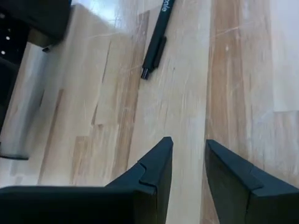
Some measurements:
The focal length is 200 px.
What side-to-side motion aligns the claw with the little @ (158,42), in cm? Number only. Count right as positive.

-2.2

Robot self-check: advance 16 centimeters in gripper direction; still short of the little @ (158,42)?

No.

